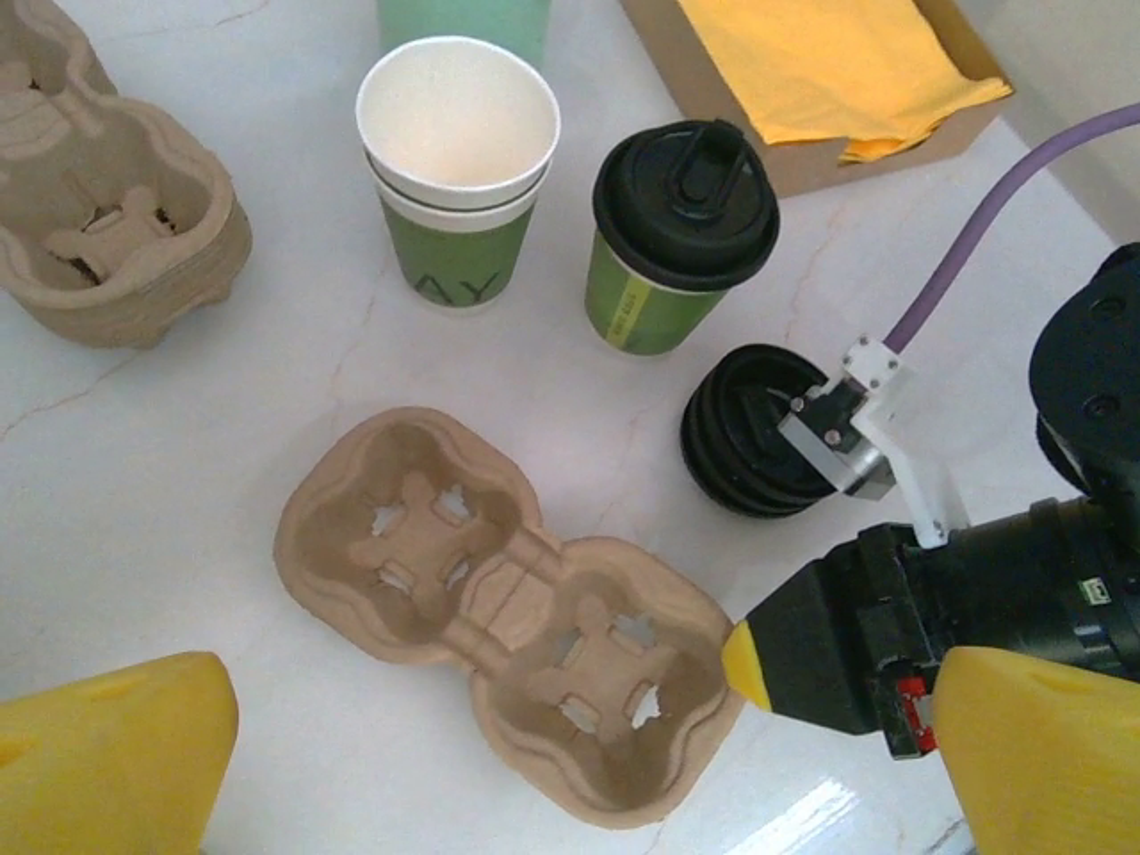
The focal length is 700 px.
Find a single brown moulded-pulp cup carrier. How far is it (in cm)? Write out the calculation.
Pixel: (508, 608)
Opposite edges: (323, 459), (710, 760)
Apparent size = √((710 - 323)² + (760 - 459)²) = 490 px
Actual size ≈ 21.7 cm
Distance from the camera = focal length × actual size / apparent size = 700 × 21.7 / 490 = 31.0 cm
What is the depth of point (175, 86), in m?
0.436
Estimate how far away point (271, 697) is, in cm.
32.2
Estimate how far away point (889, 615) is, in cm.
21.2
